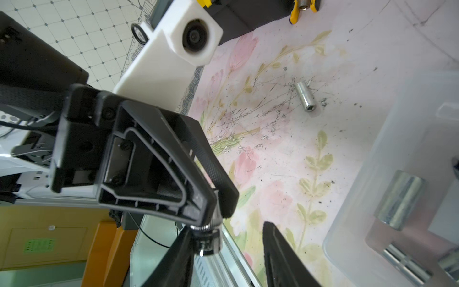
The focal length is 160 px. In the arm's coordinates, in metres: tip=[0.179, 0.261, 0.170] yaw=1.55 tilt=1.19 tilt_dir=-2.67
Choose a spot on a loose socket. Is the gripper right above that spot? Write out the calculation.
Loose socket: at (305, 97)
Going straight down, the gripper lands at: (228, 231)
Offset right in the picture ≈ 0.014 m
Offset up in the picture ≈ 0.170 m
Picture right, in the arm's axes = (cos(yaw), sin(yaw)) = (cos(1.55), sin(1.55)) = (0.021, 1.000)
Picture up, in the arm's axes = (-sin(yaw), cos(yaw)) = (-1.000, 0.021)
Move = offset right · picture right + offset up · picture up = 0.014 · (0.021, 1.000) + 0.170 · (-1.000, 0.021) = (-0.170, 0.018) m
Target = tip + move = (0.179, 0.261) + (-0.170, 0.018) = (0.009, 0.279) m
Length of the move = √((-0.170)² + 0.018²) = 0.171 m
Lined up (within 0.02 m)? 0.171 ≥ 0.02, so no
